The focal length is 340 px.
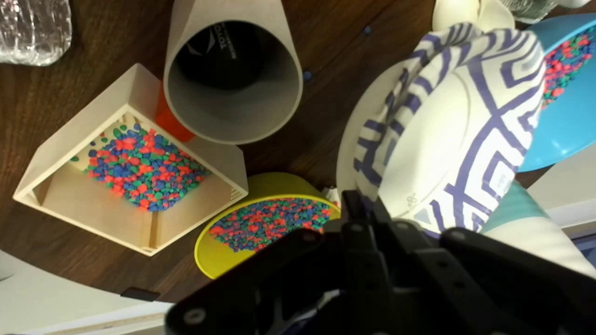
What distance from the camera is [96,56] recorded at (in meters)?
0.266

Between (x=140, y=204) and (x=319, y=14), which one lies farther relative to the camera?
(x=140, y=204)

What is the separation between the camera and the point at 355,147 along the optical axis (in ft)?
0.519

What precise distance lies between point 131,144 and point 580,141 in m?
0.473

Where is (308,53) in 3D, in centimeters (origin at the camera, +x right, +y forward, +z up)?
(0.8, 30.3, 10.3)

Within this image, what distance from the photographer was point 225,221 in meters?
0.386

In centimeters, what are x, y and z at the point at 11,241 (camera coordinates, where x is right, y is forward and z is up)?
(-31.9, 37.8, -7.9)

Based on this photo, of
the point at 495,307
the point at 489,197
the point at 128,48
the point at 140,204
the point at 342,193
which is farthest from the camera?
the point at 140,204

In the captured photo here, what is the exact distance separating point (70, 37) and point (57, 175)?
130mm

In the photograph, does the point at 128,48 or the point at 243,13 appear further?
the point at 128,48

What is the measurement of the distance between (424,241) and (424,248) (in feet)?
0.035

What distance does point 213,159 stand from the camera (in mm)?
298

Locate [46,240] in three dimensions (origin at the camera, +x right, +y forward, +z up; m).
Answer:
(-0.289, 0.389, -0.081)

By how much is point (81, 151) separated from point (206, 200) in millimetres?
123

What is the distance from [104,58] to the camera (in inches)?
10.57

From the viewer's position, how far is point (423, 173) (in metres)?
0.199

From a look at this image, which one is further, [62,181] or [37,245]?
[37,245]

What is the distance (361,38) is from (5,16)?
25.5cm

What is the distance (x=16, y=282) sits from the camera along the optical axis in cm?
81.3

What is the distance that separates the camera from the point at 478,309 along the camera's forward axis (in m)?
0.079

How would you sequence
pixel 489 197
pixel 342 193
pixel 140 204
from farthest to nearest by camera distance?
pixel 140 204 → pixel 489 197 → pixel 342 193

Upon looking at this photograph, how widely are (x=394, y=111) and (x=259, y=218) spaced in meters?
0.309

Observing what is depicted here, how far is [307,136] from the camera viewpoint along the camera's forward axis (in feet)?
1.217
